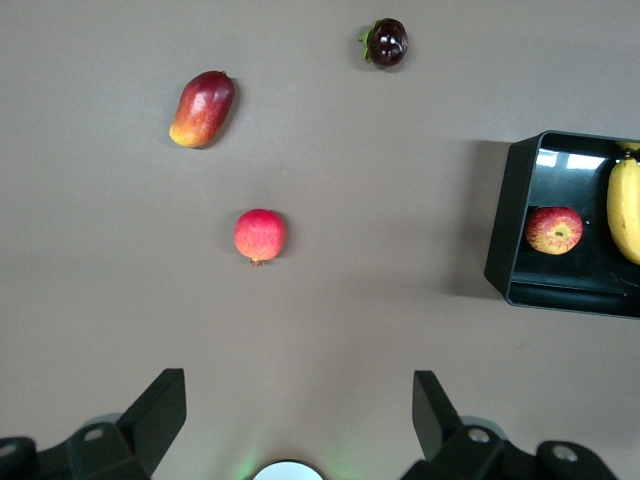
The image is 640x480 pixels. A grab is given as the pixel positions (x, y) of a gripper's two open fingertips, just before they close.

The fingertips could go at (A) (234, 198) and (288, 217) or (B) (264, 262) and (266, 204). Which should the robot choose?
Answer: B

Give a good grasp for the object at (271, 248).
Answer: [[239, 212], [282, 253]]

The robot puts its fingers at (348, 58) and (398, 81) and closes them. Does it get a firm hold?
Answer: No

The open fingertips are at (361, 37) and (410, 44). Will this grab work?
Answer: Yes

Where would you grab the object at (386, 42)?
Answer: [[360, 32], [410, 59]]

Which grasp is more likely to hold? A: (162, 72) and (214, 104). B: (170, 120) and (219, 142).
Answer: B

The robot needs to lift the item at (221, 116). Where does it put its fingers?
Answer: [[178, 97], [231, 123]]

